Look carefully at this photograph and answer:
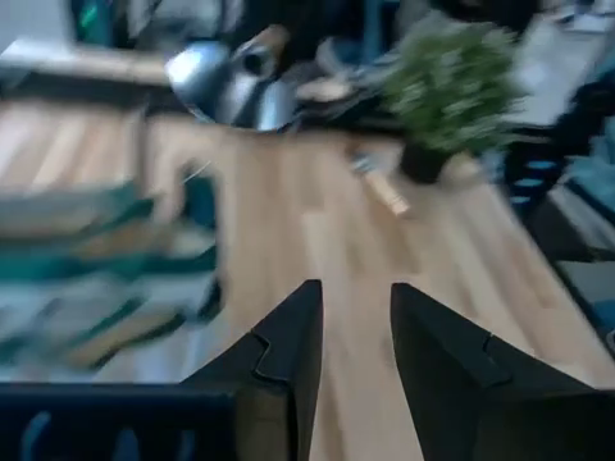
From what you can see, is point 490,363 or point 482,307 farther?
point 482,307

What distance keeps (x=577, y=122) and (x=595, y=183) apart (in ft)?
6.744

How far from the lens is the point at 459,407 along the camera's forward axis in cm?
6.6

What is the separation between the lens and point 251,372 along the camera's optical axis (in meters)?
0.062

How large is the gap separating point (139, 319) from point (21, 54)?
633 millimetres

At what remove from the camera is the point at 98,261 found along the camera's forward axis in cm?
25.1

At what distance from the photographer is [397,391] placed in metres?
0.366

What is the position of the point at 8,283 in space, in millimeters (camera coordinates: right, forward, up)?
(-171, 240, -30)

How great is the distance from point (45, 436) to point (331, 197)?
52.8cm

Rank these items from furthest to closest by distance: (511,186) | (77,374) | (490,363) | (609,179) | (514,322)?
(609,179), (511,186), (514,322), (77,374), (490,363)

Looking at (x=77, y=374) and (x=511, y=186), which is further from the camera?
(x=511, y=186)

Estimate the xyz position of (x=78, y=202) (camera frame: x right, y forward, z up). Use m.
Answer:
(-0.158, 0.291, 0.019)

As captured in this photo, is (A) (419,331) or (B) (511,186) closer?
(A) (419,331)

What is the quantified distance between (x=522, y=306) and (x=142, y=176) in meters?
0.481

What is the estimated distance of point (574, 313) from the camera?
0.476 meters

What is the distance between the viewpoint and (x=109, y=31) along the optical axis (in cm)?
178.0

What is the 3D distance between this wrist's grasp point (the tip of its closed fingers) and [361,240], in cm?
40.1

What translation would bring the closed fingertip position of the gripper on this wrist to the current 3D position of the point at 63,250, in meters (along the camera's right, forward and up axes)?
(-0.161, 0.145, 0.008)

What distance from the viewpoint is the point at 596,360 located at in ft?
1.411

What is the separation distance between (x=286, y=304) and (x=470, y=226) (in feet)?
1.738

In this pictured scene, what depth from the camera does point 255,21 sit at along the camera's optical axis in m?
0.203

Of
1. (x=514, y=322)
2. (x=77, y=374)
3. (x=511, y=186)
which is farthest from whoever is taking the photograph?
(x=511, y=186)

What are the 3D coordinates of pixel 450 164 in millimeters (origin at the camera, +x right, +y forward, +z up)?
(239, 686, 110)

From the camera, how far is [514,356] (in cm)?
6.6

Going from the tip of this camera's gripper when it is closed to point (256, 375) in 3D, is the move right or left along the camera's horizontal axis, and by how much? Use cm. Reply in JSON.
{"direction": "left", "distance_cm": 2.1}

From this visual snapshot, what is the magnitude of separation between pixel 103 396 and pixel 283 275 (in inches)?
16.07

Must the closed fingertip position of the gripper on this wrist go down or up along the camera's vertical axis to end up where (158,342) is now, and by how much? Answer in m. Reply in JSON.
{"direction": "down", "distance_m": 0.051}
